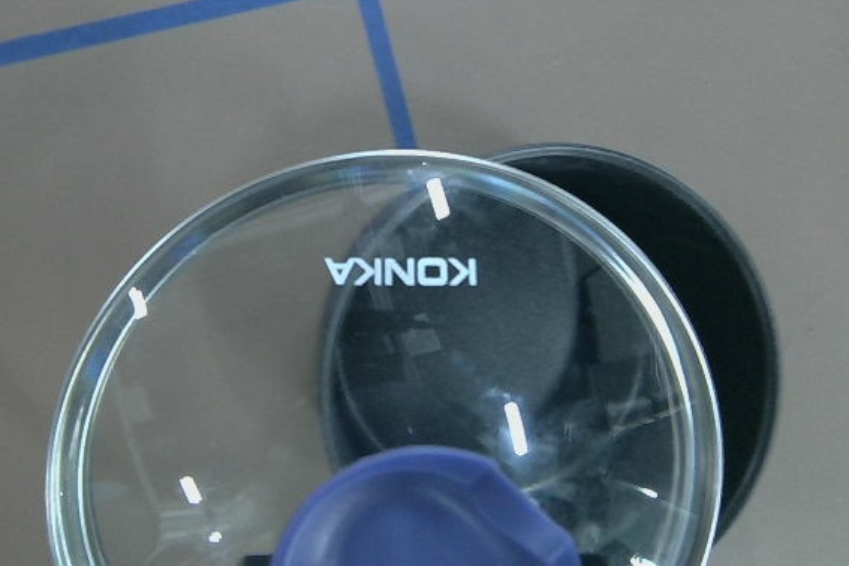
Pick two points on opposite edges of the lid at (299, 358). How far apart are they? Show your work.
Physical span ~ 18.8 cm
Edges: (76, 359), (700, 357)
Span in the image = sqrt((700 - 76)**2 + (359 - 357)**2) = 624 px
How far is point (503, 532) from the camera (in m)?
0.156
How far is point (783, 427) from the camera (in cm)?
35.5
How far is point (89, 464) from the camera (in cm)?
20.7
